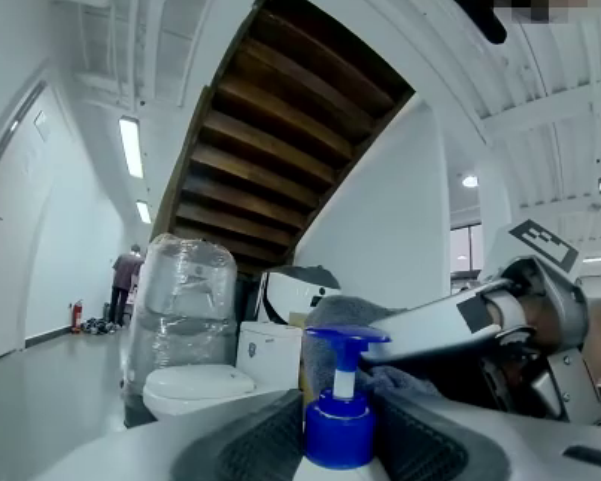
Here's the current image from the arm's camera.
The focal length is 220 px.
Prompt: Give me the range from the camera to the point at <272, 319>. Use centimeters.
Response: about 133.3cm

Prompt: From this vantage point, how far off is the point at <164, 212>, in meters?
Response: about 1.970m

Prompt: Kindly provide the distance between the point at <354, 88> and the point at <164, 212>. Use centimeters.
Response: about 186.5cm

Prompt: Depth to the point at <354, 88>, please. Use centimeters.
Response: about 153.4cm

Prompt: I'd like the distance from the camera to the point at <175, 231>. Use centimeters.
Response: about 207.8cm

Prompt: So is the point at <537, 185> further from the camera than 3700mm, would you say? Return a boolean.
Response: false

